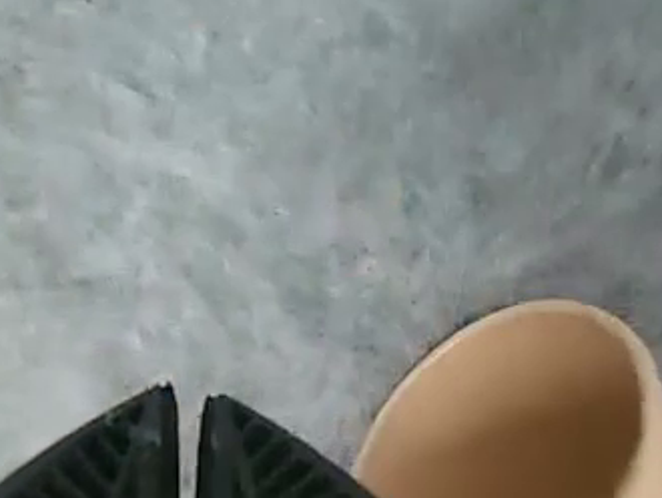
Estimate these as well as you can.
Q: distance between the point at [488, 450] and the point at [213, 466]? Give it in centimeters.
11 cm.
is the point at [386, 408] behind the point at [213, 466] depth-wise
Yes.
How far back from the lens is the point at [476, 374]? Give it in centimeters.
22 cm.
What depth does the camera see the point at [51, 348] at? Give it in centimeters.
21 cm.
